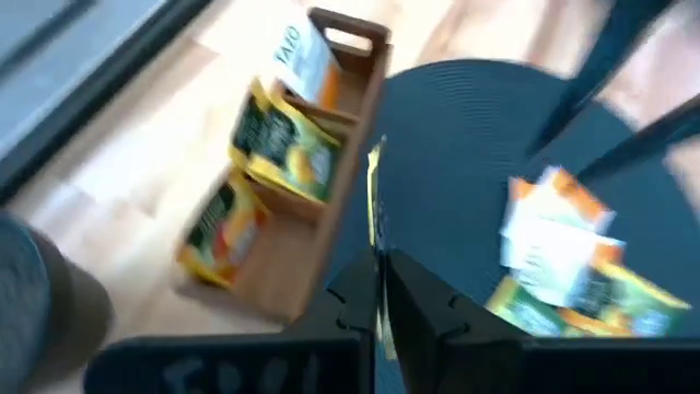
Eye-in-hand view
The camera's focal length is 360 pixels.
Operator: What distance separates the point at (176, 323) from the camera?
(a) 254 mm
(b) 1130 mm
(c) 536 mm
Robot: a
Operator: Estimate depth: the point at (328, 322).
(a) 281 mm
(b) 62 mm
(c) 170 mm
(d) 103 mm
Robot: b
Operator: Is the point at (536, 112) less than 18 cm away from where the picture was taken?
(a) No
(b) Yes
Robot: a
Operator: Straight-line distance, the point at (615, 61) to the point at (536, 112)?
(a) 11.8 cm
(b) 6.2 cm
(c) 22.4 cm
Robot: c
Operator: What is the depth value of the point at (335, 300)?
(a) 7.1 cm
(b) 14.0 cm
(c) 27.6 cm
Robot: a
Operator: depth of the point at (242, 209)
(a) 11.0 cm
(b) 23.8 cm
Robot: b
